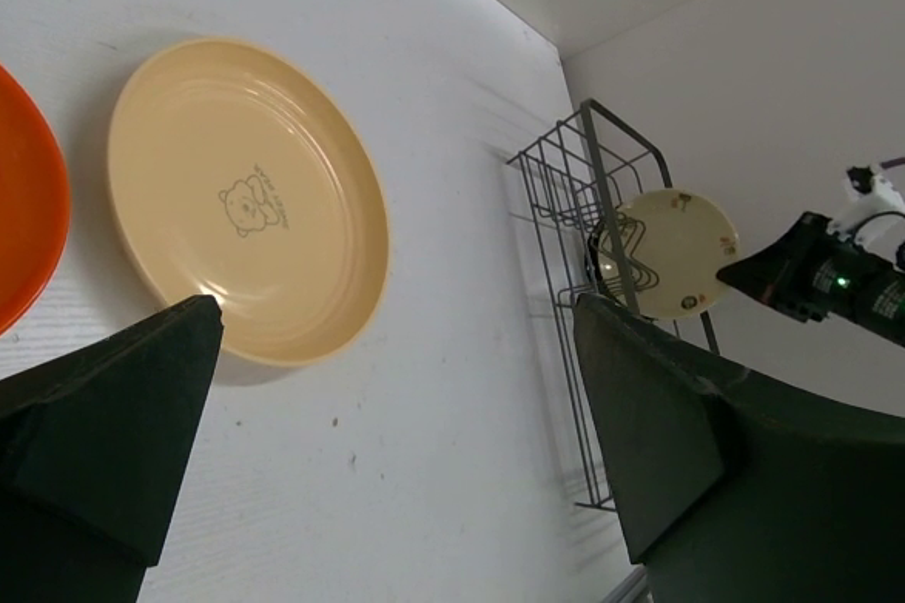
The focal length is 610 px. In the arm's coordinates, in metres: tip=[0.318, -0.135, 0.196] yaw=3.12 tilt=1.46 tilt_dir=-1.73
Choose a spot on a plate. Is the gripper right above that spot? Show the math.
Plate: pixel (245, 193)
Going straight down, the gripper lands at: (67, 418)
Error right in the picture ≈ 0.064 m
Error up in the picture ≈ 0.143 m
Picture right, in the arm's axes = (cos(yaw), sin(yaw)) = (cos(3.12), sin(3.12)) = (-1.000, 0.022)
Picture up, in the arm's axes = (-sin(yaw), cos(yaw)) = (-0.022, -1.000)
Move = error right · picture right + error up · picture up = 0.064 · (-1.000, 0.022) + 0.143 · (-0.022, -1.000) = (-0.067, -0.142) m
Target = tip + move = (0.318, -0.135) + (-0.067, -0.142) = (0.251, -0.277) m
Distance to move = √((-0.067)² + (-0.142)²) = 0.157 m
Lined up (within 0.02 m)? 0.157 ≥ 0.02, so no
